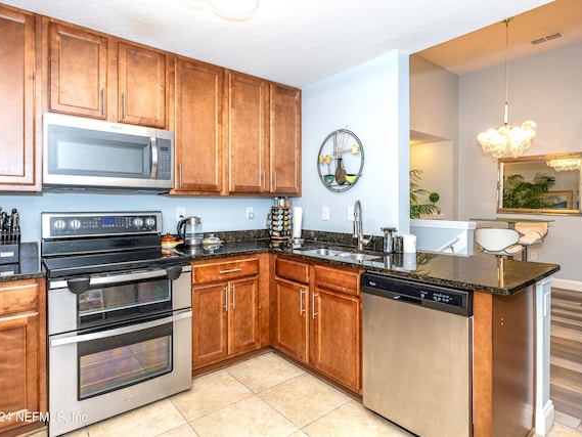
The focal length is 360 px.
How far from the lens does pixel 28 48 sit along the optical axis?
2.23m

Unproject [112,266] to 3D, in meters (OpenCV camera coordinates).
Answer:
(-1.05, 0.28, 2.13)

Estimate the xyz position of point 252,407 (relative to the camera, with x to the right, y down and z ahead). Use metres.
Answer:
(-0.24, 1.19, 2.26)

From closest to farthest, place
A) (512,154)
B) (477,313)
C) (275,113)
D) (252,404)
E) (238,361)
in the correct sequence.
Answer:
(477,313) → (252,404) → (238,361) → (275,113) → (512,154)

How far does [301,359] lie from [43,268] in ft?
5.85

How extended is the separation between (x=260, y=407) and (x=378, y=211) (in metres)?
1.66

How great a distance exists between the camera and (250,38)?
8.23 ft

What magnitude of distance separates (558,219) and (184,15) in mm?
5471

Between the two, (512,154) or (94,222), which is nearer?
(94,222)

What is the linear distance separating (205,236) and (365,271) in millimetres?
1699

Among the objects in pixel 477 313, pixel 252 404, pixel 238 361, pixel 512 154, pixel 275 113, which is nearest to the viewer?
pixel 477 313

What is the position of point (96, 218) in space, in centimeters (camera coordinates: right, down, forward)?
(-142, 0, 265)

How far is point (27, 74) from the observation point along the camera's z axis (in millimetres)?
2230

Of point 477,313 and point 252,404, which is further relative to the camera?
point 252,404

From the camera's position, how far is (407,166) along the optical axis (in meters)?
2.79

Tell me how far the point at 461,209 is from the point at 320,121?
12.7 feet

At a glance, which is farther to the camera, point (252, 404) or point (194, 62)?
point (194, 62)

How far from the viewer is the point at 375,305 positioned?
2052 mm

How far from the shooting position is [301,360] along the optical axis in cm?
270

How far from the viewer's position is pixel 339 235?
10.6 feet

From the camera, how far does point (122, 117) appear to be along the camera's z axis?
8.42ft

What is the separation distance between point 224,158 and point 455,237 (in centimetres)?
216

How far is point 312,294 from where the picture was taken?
8.40 ft
